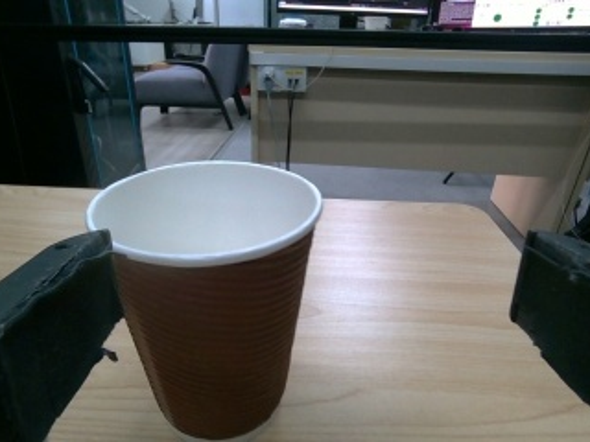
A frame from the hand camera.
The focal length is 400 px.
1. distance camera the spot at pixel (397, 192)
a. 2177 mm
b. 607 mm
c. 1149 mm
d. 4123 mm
a
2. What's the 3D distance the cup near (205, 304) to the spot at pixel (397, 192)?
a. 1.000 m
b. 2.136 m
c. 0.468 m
b
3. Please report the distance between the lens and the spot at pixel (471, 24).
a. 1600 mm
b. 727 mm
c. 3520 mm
a
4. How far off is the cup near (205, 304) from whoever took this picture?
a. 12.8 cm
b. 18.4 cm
a
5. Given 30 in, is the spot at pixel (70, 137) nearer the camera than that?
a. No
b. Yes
a
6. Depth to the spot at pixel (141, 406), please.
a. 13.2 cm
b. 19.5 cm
b
